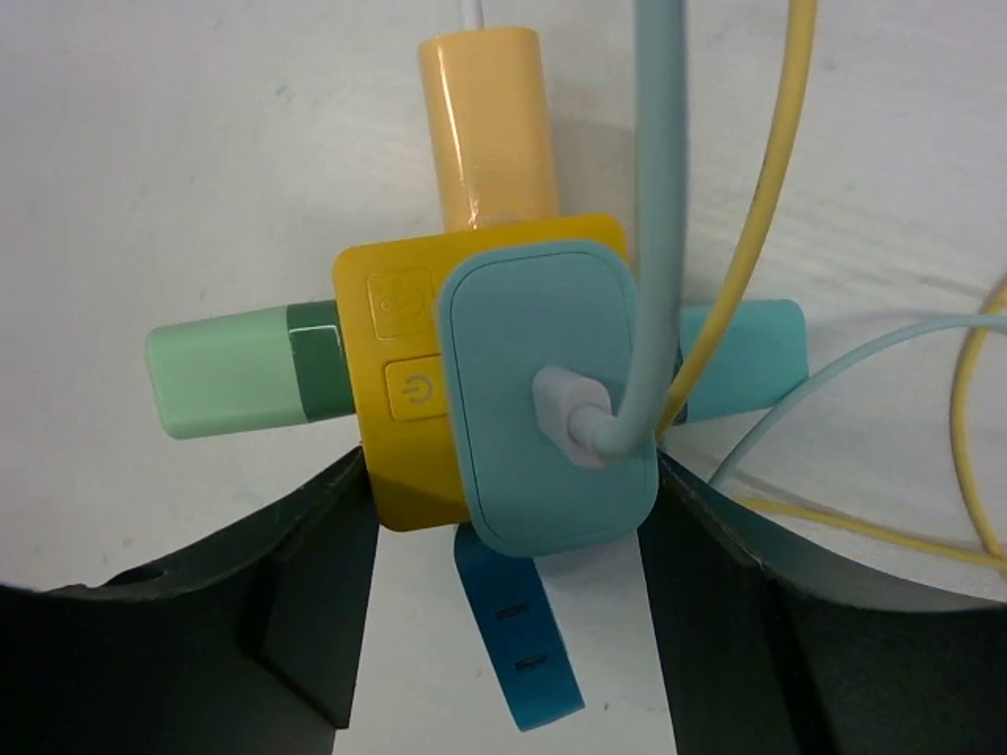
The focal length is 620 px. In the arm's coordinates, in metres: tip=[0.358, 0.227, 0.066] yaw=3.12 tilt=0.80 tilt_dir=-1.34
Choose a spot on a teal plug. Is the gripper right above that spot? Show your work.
Teal plug: at (543, 394)
Where the gripper would land: (510, 461)
Error right in the image ≈ 0.017 m
Error up in the image ≈ 0.021 m
Image right, in the arm's axes = (cos(yaw), sin(yaw)) = (cos(3.12), sin(3.12)) = (-1.000, 0.022)
Image up, in the arm's axes = (-sin(yaw), cos(yaw)) = (-0.022, -1.000)
Move = error right × image right + error up × image up = 0.017 × (-1.000, 0.022) + 0.021 × (-0.022, -1.000) = (-0.017, -0.021) m
Target = tip + move = (0.358, 0.227) + (-0.017, -0.021) = (0.341, 0.206) m
Length of the move = √((-0.017)² + (-0.021)²) = 0.027 m
Lined up (within 0.02 m)? 0.027 ≥ 0.02, so no
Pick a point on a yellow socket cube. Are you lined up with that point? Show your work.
Yellow socket cube: at (406, 394)
Where the gripper would land: (510, 461)
Error right in the image ≈ -0.013 m
Error up in the image ≈ 0.019 m
Image right, in the arm's axes = (cos(yaw), sin(yaw)) = (cos(3.12), sin(3.12)) = (-1.000, 0.022)
Image up, in the arm's axes = (-sin(yaw), cos(yaw)) = (-0.022, -1.000)
Move = error right × image right + error up × image up = -0.013 × (-1.000, 0.022) + 0.019 × (-0.022, -1.000) = (0.013, -0.019) m
Target = tip + move = (0.358, 0.227) + (0.013, -0.019) = (0.371, 0.208) m
Length of the move = √(0.013² + (-0.019)²) = 0.023 m
Lined up (within 0.02 m)? 0.023 ≥ 0.02, so no
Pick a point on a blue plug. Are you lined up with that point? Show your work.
Blue plug: at (510, 628)
Where the gripper would land: (510, 461)
Error right in the image ≈ 0.004 m
Error up in the image ≈ -0.035 m
Image right, in the arm's axes = (cos(yaw), sin(yaw)) = (cos(3.12), sin(3.12)) = (-1.000, 0.022)
Image up, in the arm's axes = (-sin(yaw), cos(yaw)) = (-0.022, -1.000)
Move = error right × image right + error up × image up = 0.004 × (-1.000, 0.022) + (-0.035) × (-0.022, -1.000) = (-0.003, 0.035) m
Target = tip + move = (0.358, 0.227) + (-0.003, 0.035) = (0.355, 0.262) m
Length of the move = √((-0.003)² + 0.035²) = 0.035 m
Lined up (within 0.02 m)? 0.035 ≥ 0.02, so no
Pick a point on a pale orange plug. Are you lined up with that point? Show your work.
Pale orange plug: at (488, 134)
Where the gripper would land: (510, 461)
Error right in the image ≈ -0.002 m
Error up in the image ≈ 0.073 m
Image right, in the arm's axes = (cos(yaw), sin(yaw)) = (cos(3.12), sin(3.12)) = (-1.000, 0.022)
Image up, in the arm's axes = (-sin(yaw), cos(yaw)) = (-0.022, -1.000)
Move = error right × image right + error up × image up = -0.002 × (-1.000, 0.022) + 0.073 × (-0.022, -1.000) = (0.000, -0.073) m
Target = tip + move = (0.358, 0.227) + (0.000, -0.073) = (0.358, 0.154) m
Length of the move = √(0.000² + (-0.073)²) = 0.073 m
Lined up (within 0.02 m)? 0.073 ≥ 0.02, so no
